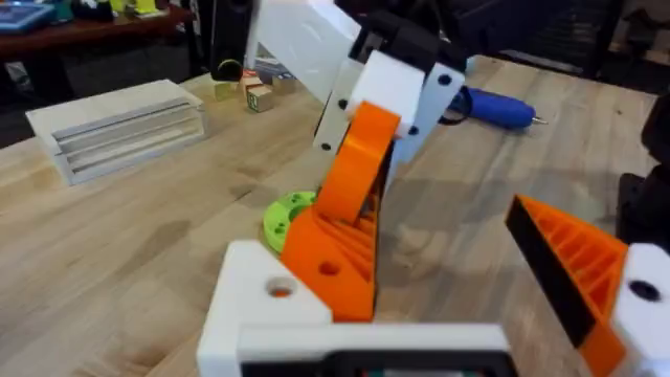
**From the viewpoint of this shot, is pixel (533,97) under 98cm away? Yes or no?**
Yes.

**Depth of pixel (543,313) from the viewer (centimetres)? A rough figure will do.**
34

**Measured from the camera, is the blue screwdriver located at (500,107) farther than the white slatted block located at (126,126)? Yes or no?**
Yes.

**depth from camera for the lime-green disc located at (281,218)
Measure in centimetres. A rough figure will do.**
39

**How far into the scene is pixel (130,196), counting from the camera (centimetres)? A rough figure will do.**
44

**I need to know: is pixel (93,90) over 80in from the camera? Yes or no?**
Yes.

